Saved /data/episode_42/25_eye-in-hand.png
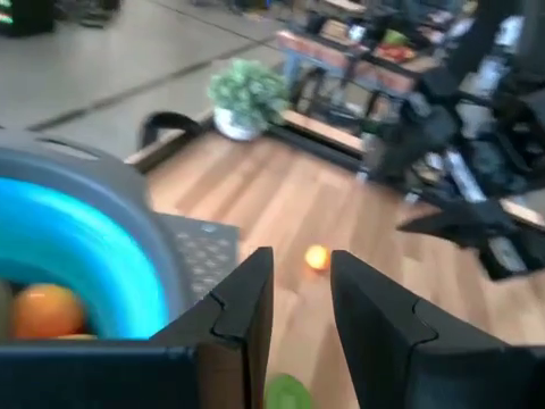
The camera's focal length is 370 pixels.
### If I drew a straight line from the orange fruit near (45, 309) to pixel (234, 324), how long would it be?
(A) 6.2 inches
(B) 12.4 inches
A

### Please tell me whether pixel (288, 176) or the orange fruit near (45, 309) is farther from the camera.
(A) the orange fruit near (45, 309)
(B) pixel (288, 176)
B

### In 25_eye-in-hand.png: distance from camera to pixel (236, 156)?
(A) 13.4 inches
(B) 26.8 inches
B

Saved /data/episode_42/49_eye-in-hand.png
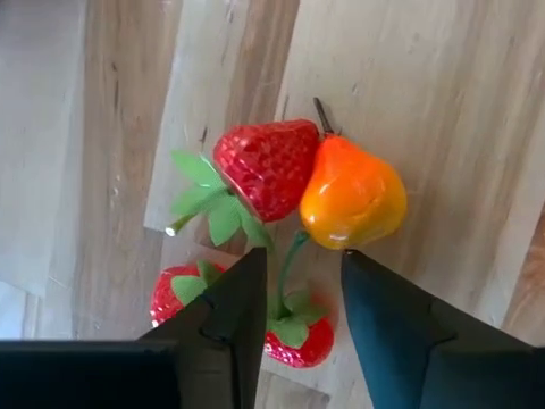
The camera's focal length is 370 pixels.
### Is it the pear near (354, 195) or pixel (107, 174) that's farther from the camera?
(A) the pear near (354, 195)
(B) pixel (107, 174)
B

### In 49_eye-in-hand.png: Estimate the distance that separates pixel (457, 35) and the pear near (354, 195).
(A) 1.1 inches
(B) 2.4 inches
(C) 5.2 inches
B

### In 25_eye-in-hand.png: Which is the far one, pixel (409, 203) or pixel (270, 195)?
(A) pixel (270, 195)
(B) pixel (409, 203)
B

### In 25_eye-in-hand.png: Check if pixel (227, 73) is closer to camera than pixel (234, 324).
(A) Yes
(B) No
B

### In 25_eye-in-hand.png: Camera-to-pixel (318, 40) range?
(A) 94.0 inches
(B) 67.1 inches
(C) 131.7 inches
B

